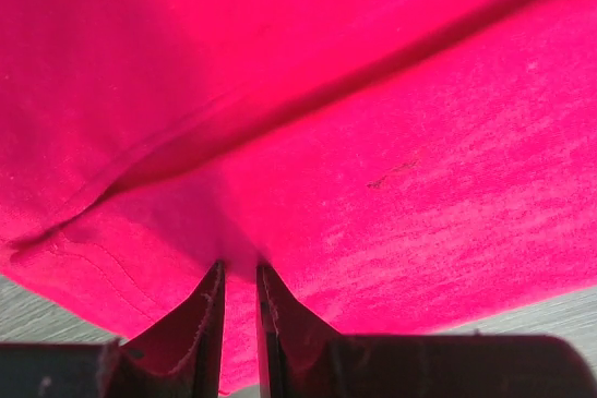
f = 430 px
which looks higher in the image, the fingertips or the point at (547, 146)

The point at (547, 146).

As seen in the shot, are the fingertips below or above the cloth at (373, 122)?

Below.

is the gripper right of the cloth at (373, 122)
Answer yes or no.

No.

